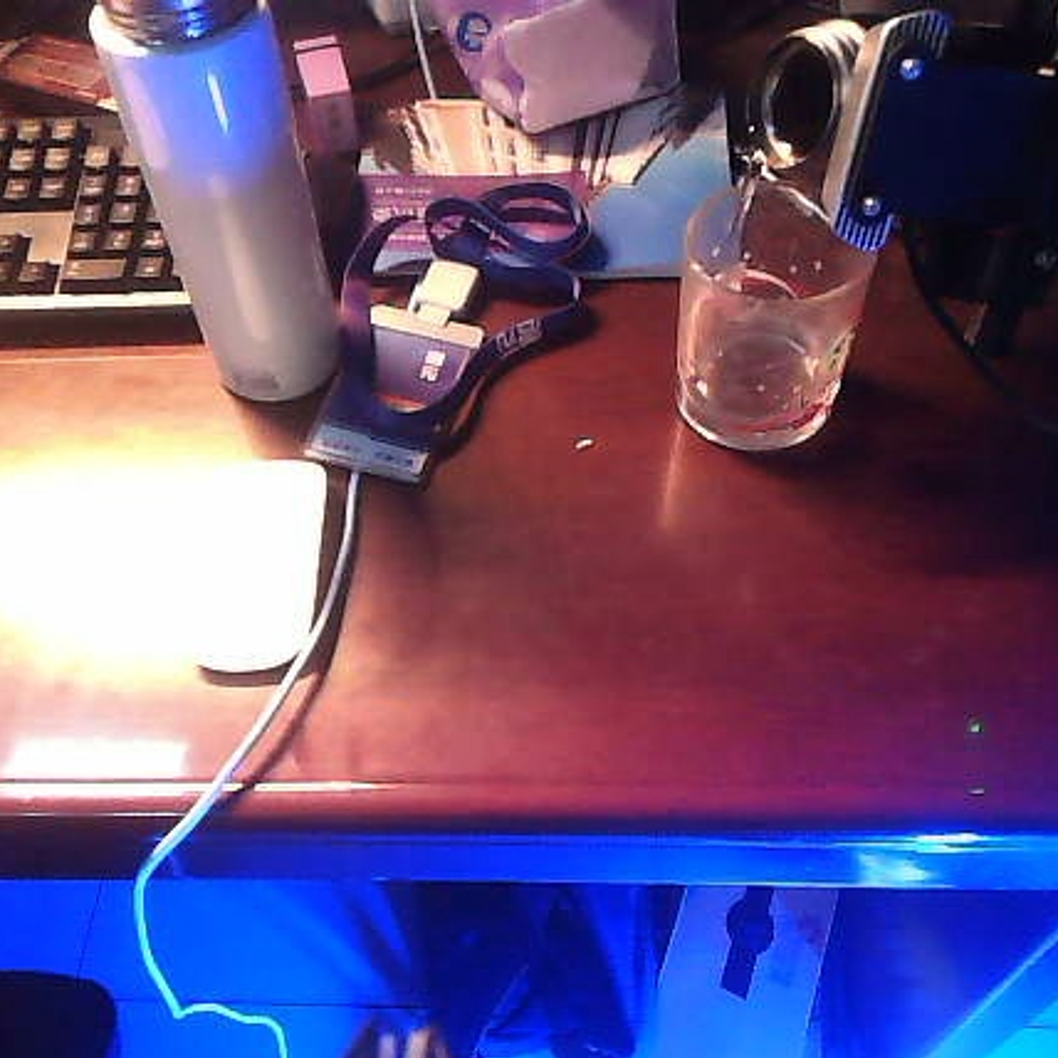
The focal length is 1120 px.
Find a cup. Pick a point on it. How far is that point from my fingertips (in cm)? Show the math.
Where the fingertips would meet: pixel (400, 1046), depth ≈ 9.5 cm
Cup: pixel (767, 265), depth ≈ 48.7 cm
Ahead = object depth - fingertip depth = 48.7 - 9.5 = 39.2 cm
Right of the fingertips ≈ 12.1 cm
Down from the fingertips ≈ -18.1 cm
Total distance = √(ahead² + right² + down²) = √(39.2² + 12.1² + (-18.1)²) = 44.8 cm
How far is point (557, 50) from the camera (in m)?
0.590
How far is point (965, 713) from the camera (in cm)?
43.4
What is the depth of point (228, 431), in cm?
53.1
